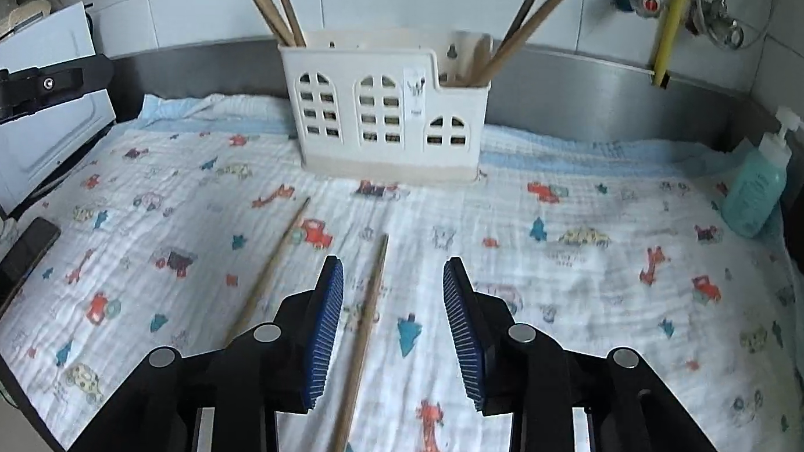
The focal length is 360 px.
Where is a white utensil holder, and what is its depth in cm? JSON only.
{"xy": [372, 103], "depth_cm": 31.7}
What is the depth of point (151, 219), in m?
0.324
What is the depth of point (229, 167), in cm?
39.6
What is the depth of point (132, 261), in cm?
27.8
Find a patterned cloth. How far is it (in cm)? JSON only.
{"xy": [605, 247], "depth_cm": 27.8}
